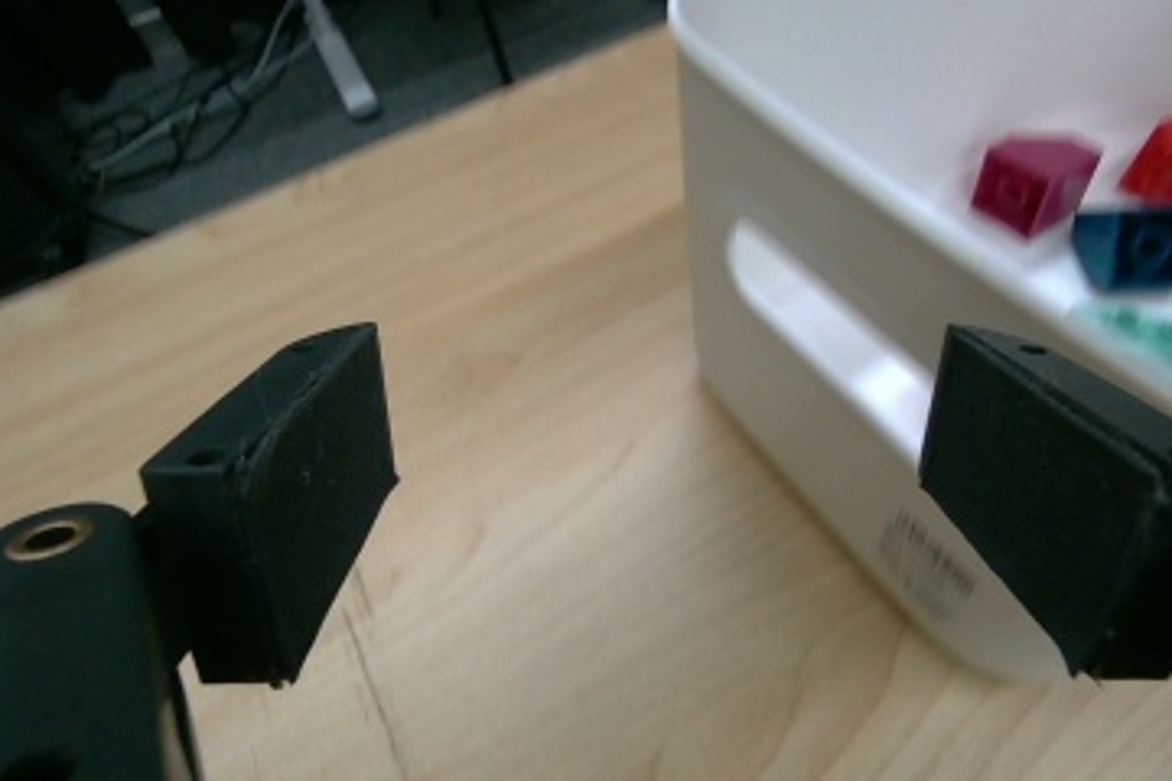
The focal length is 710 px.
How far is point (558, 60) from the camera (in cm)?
166.0
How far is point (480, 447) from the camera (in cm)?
27.6
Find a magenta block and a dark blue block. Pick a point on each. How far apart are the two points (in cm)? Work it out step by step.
Magenta block: at (1040, 167), depth ≈ 27.7 cm
Dark blue block: at (1134, 245), depth ≈ 26.3 cm
Offset across the image ≈ 4.3 cm
Depth offset = 27.7 - 26.3 = 1.4 cm
Total distance = sqrt(offset across the image^2 + depth offset^2) = sqrt(4.3^2 + 1.4^2) = 4.5 cm
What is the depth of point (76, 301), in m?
0.350
